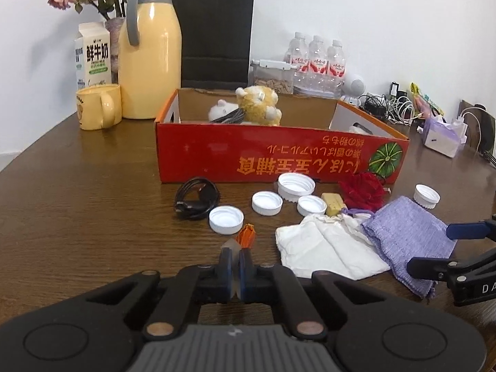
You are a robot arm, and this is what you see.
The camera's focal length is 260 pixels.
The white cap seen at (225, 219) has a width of 1.2 inches.
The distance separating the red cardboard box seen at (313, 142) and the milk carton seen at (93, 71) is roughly 20.5 inches.
